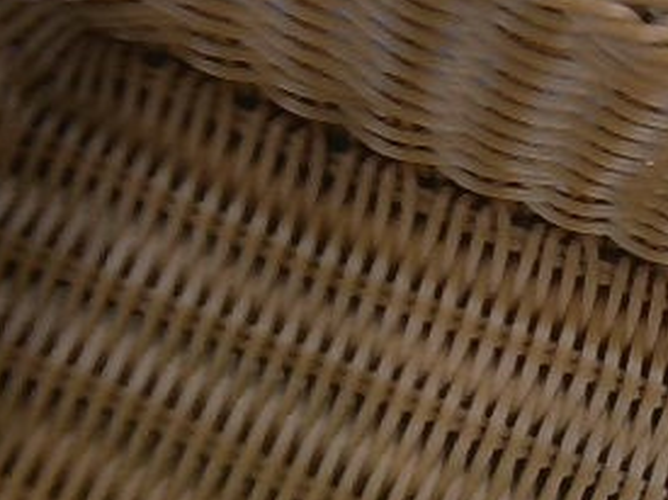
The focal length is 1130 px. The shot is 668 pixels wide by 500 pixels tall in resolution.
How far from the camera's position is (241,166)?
245 mm

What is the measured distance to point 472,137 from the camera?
0.756ft

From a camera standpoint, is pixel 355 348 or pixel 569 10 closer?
pixel 569 10

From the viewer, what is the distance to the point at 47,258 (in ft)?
0.791

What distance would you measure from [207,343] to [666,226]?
0.326 feet

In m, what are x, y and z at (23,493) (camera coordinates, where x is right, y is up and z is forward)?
(-0.062, -0.049, 0.233)

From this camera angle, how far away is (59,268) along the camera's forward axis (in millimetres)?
241

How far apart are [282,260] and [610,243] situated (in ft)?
0.234

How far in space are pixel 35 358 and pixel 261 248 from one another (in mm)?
51

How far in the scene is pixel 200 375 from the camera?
0.786 feet

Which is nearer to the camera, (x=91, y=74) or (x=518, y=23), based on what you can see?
(x=518, y=23)

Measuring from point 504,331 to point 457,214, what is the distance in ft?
0.089

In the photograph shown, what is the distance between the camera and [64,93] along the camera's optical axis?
246 millimetres

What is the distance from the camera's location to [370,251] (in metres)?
0.246

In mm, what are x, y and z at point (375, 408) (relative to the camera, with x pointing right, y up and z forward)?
(9, -34, 238)

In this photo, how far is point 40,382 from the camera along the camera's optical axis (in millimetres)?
237

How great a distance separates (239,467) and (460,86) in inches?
3.53

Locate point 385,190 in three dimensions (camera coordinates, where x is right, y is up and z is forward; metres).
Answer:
(0.011, 0.013, 0.245)

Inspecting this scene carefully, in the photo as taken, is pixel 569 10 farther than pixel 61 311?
No

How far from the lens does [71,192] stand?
24.4cm
